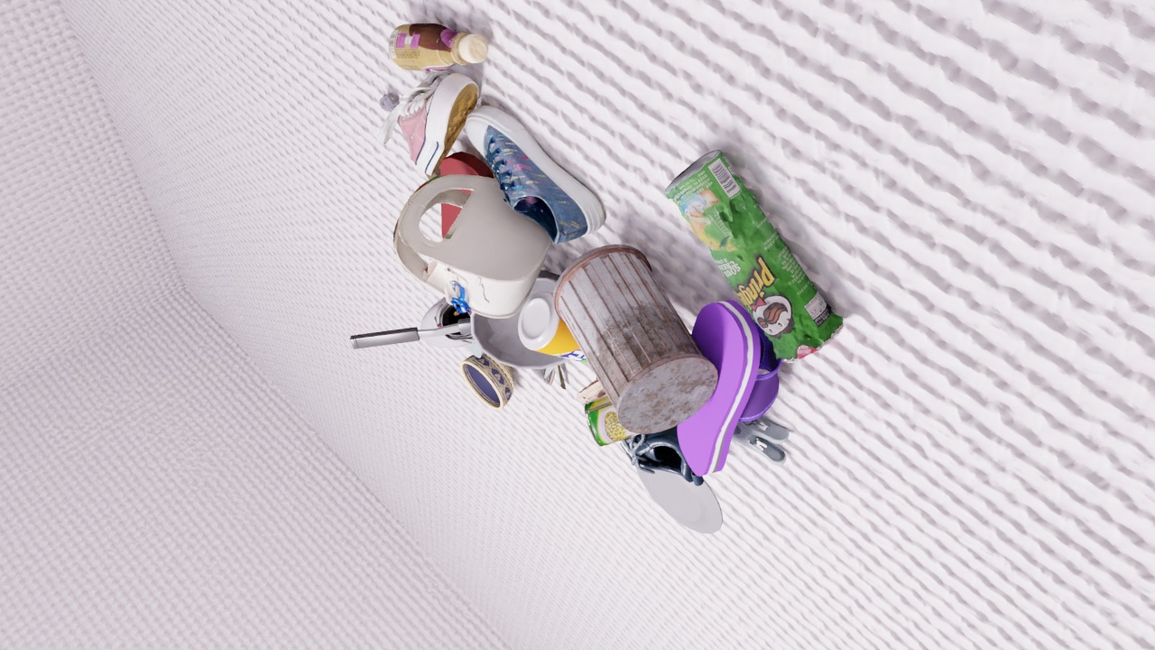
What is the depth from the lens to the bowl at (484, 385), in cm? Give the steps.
Opposite edges: (466, 357), (509, 400)
True size across the line of sight ≈ 11.2 cm
Apparent size = √((509 − 466)² + (400 − 357)²) = 61 px
Focal length ≈ 830 px
Distance from the camera = focal length × true size / apparent size = 830 × 11.2 / 61 = 152.4 cm
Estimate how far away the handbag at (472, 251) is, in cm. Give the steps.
Opposite edges: (410, 197), (530, 290)
True size across the line of sight ≈ 20.2 cm
Apparent size = √((530 − 410)² + (290 − 197)²) = 152 px
Distance from the camera = focal length × true size / apparent size = 830 × 20.2 / 152 = 110.3 cm
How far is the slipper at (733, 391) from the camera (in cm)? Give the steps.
Opposite edges: (733, 300), (705, 475)
True size across the line of sight ≈ 20.9 cm
Apparent size = √((733 − 705)² + (475 − 300)²) = 177 px
Distance from the camera = focal length × true size / apparent size = 830 × 20.9 / 177 = 98.0 cm
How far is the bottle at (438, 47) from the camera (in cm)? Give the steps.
Opposite edges: (389, 47), (488, 47)
True size across the line of sight ≈ 12.5 cm
Apparent size = 488 − 389 = 99 px
Distance from the camera = focal length × true size / apparent size = 830 × 12.5 / 99 = 104.8 cm
